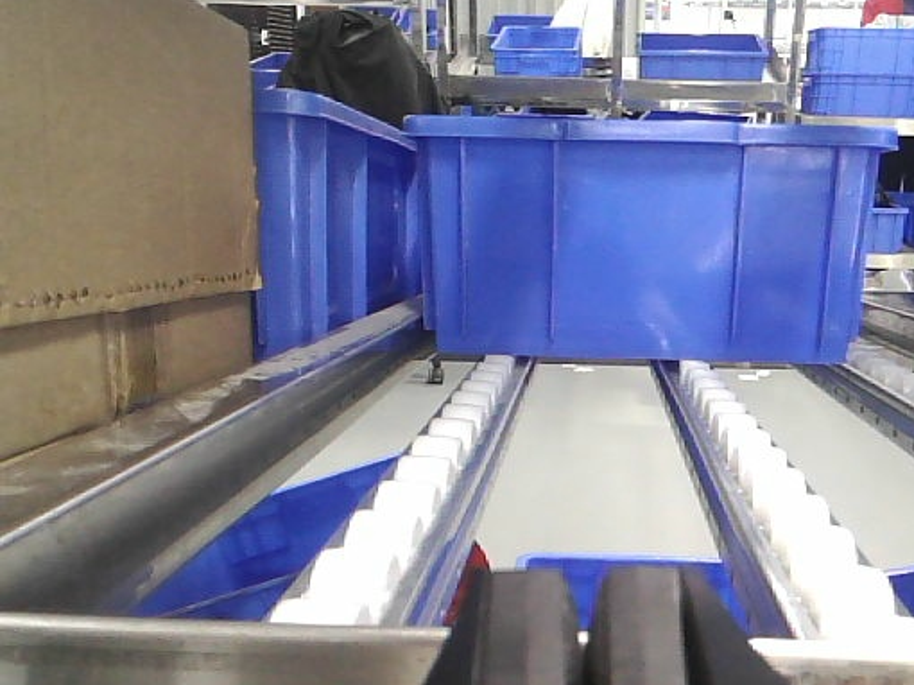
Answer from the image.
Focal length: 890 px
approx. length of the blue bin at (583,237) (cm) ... 32.4
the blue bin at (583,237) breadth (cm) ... 17.3
